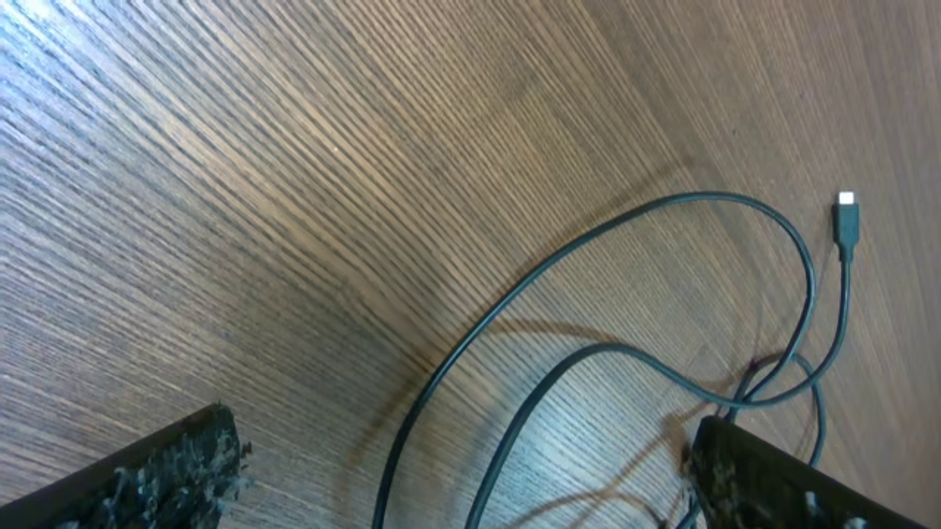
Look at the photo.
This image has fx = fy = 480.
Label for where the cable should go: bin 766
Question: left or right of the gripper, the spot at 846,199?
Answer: Right.

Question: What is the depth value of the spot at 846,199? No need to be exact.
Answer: 28 centimetres.

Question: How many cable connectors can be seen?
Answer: One

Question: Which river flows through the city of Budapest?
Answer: The Danube

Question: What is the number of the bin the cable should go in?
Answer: The cable should go in bin 766.

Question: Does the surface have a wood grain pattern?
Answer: Yes, it does

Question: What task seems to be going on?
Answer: Probably picking up or handling a cable

